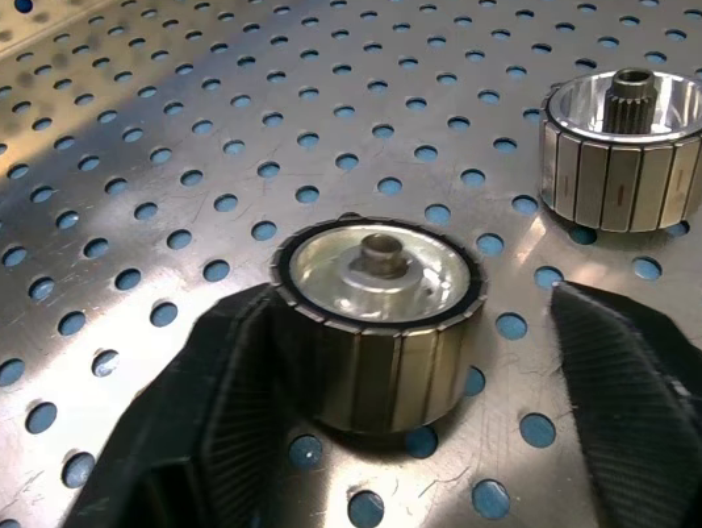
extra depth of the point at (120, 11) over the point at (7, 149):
4.7 centimetres
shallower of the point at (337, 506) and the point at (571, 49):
the point at (337, 506)
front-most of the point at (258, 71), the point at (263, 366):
the point at (263, 366)
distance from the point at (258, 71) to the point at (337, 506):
13.5 centimetres
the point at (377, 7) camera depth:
18.6 centimetres
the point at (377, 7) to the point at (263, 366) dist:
14.9 centimetres
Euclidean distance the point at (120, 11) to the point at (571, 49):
17.3 centimetres
